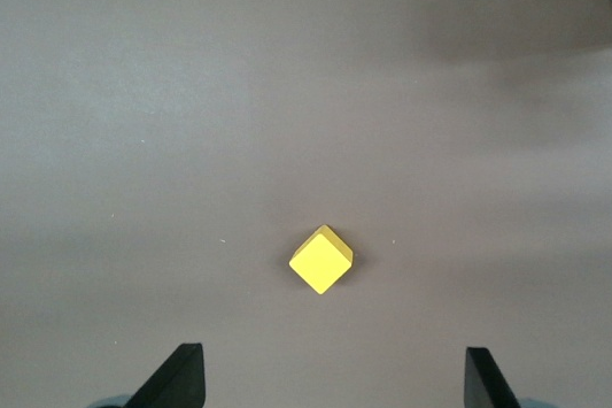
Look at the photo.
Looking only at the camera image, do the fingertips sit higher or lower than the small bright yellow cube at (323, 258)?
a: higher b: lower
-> b
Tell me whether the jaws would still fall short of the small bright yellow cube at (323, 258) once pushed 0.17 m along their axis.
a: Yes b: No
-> a
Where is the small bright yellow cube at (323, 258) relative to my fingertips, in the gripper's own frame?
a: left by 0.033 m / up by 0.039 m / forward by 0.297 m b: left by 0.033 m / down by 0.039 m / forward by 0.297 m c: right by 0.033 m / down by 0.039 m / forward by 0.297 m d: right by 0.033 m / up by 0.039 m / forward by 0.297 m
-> b
